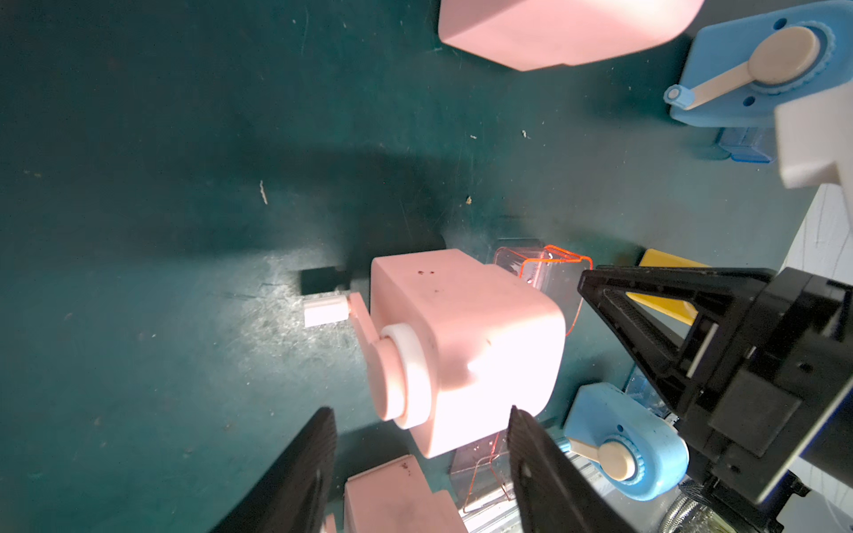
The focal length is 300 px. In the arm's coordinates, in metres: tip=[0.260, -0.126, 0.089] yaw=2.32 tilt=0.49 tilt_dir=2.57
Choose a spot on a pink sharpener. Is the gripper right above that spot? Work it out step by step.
Pink sharpener: pixel (462, 350)
Where the gripper would land: (414, 413)
Offset right in the picture ≈ 0.016 m
Offset up in the picture ≈ 0.020 m
Picture right, in the arm's axes = (cos(yaw), sin(yaw)) = (cos(2.32), sin(2.32)) = (-0.681, 0.732)
Picture up, in the arm's axes = (-sin(yaw), cos(yaw)) = (-0.732, -0.681)
Move = offset right × picture right + offset up × picture up = 0.016 × (-0.681, 0.732) + 0.020 × (-0.732, -0.681) = (-0.026, -0.002) m
Goal = tip + move = (0.260, -0.126) + (-0.026, -0.002) = (0.234, -0.128) m
Length of the move = √((-0.026)² + (-0.002)²) = 0.026 m
Lined up (within 0.02 m)? 0.026 ≥ 0.02, so no
